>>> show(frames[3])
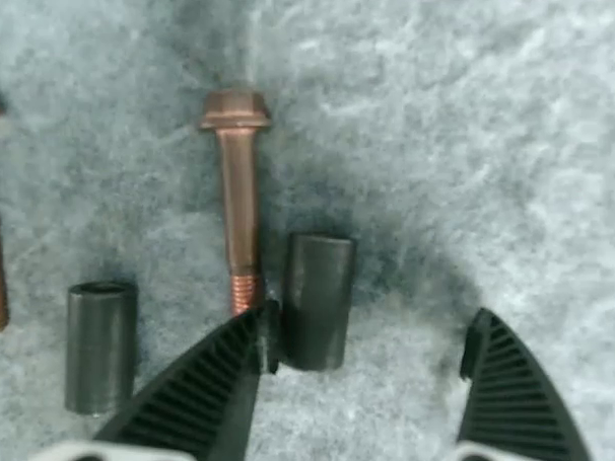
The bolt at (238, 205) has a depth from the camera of twelve centimetres.
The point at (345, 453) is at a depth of thirteen centimetres.
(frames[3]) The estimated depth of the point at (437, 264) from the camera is twelve centimetres.
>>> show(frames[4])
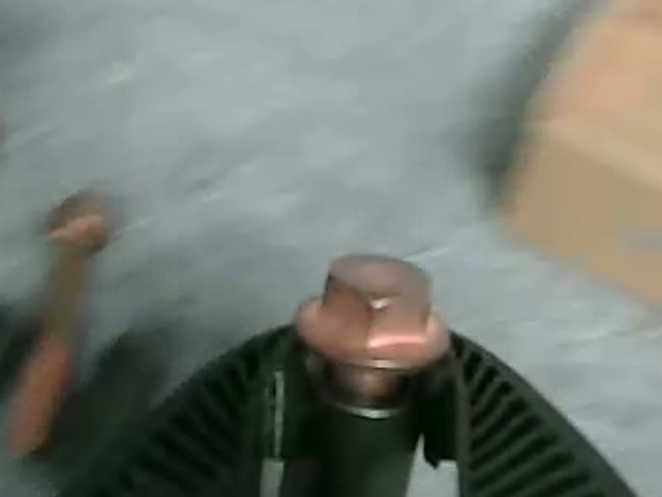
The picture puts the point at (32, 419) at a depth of twenty-two centimetres.
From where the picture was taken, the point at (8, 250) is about twenty-six centimetres away.
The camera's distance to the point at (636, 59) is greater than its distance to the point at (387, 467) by twenty-two centimetres.
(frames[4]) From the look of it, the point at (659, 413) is twenty-four centimetres from the camera.
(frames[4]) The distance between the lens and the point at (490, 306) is twenty-six centimetres.
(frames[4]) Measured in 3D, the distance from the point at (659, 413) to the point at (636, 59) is sixteen centimetres.
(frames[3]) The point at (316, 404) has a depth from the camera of thirteen centimetres.
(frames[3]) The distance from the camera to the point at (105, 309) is twelve centimetres.
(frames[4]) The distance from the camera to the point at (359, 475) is twelve centimetres.
